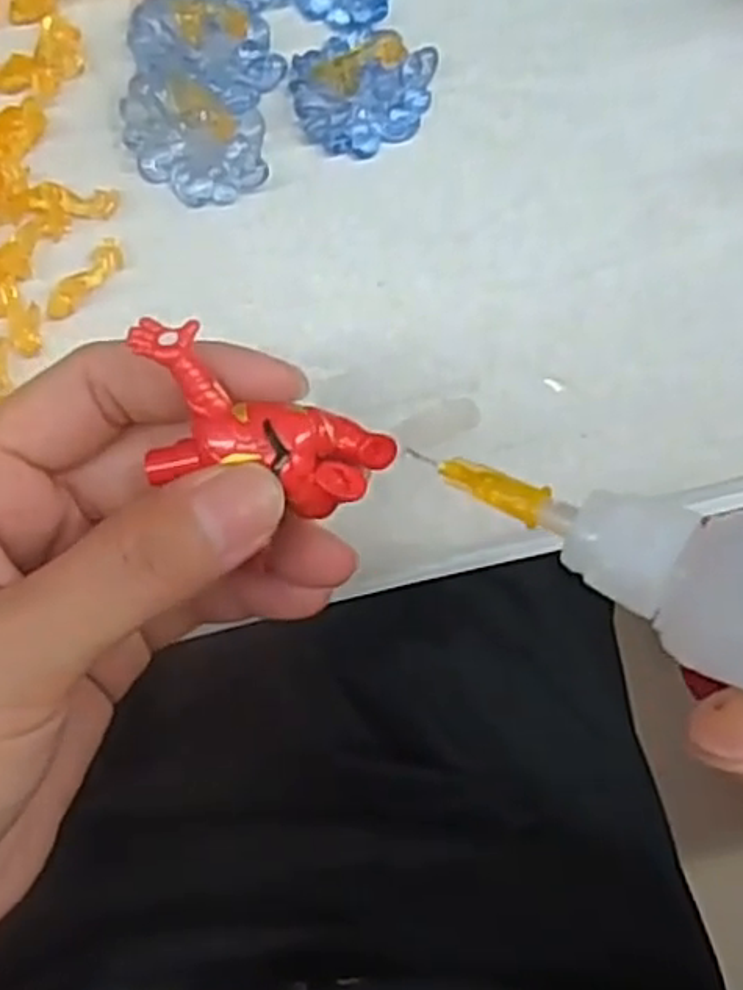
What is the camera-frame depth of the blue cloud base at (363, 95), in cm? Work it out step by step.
Edge pixels: (290, 95), (431, 95)
Actual span across the line of sight: about 3.6 cm
Apparent span = 431 - 290 = 141 px
Focal length: about 950 px
Distance from the camera = focal length * actual span / apparent span = 950 * 3.6 / 141 = 24.3 cm
